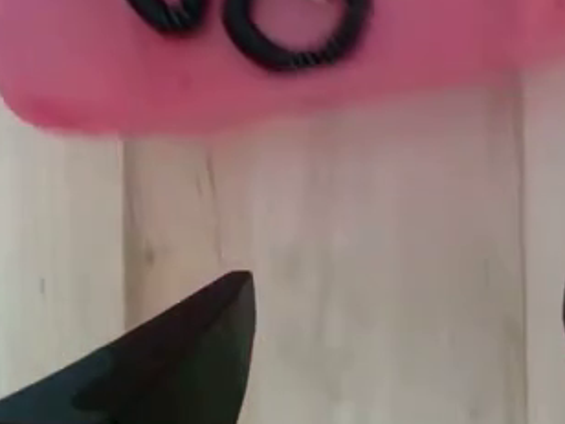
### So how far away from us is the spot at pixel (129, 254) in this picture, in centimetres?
21.6

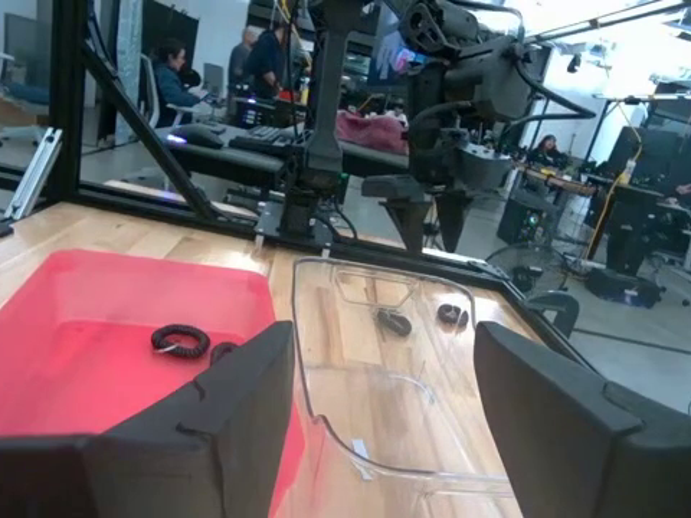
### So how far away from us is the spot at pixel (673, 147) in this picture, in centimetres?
451.3

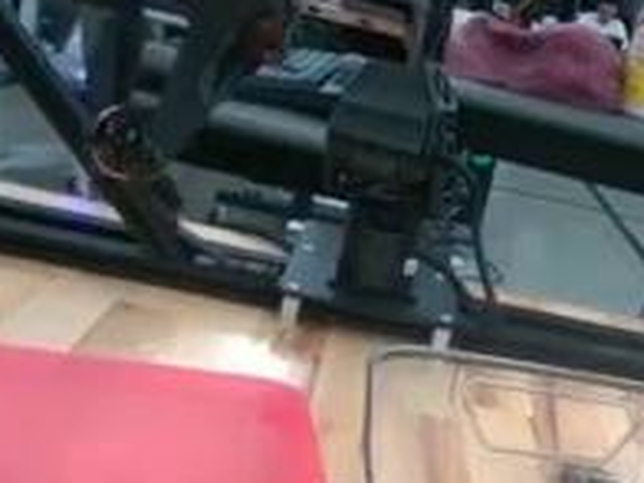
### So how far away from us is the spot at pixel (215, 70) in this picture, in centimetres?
40.3

